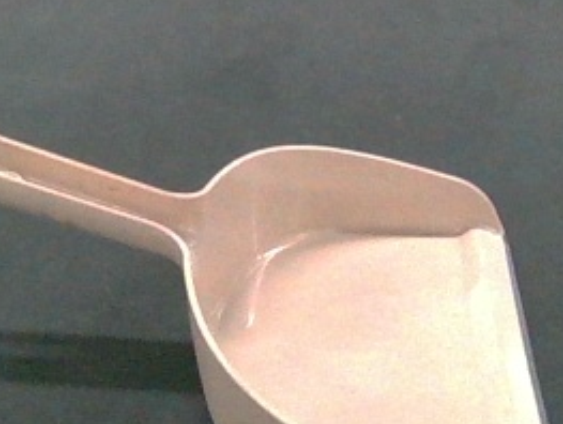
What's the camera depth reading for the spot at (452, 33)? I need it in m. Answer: Roughly 0.792 m from the viewpoint.
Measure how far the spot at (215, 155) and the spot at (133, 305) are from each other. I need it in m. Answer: About 0.164 m.
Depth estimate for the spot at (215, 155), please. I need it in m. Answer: Roughly 0.561 m from the viewpoint.
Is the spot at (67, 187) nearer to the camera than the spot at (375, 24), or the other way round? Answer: Looks like the spot at (67, 187).
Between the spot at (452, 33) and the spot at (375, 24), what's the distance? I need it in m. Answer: It's about 0.071 m.
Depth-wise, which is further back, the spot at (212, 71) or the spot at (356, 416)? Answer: the spot at (212, 71)
